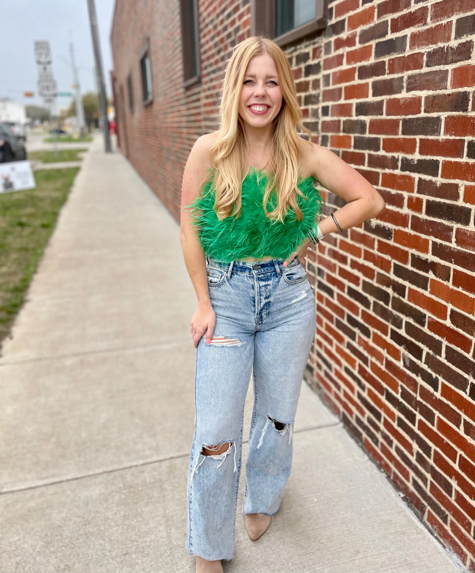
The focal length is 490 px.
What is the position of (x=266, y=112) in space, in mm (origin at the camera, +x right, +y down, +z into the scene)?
(101, -597, 1696)

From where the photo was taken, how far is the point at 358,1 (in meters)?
2.35

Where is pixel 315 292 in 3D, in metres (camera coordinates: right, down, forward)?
(0.51, 0.04, 3.26)

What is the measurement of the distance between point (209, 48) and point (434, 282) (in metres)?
4.10

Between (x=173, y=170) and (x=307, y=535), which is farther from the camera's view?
(x=173, y=170)

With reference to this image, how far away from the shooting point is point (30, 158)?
24.6 m

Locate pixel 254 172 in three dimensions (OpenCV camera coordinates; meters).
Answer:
(0.06, -0.40, 1.74)

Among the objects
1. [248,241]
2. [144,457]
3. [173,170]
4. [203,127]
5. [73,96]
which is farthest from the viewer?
[73,96]

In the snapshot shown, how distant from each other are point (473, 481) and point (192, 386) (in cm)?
201

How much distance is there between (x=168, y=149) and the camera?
29.3ft

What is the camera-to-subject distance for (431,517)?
2.16 metres

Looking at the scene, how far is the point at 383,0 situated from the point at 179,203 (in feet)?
19.9

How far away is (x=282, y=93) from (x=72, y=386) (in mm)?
2594

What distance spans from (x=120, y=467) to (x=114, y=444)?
0.22 metres

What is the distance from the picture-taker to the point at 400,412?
2328 mm

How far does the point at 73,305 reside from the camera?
16.2 ft

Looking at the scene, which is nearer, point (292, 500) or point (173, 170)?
point (292, 500)

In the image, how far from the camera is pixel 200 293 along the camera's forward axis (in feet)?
5.82

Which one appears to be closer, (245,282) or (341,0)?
(245,282)

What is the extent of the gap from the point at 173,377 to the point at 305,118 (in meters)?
1.99

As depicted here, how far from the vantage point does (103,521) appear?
228 centimetres

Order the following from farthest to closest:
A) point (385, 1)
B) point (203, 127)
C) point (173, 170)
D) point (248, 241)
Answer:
1. point (173, 170)
2. point (203, 127)
3. point (385, 1)
4. point (248, 241)

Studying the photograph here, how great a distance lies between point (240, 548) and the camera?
6.95ft
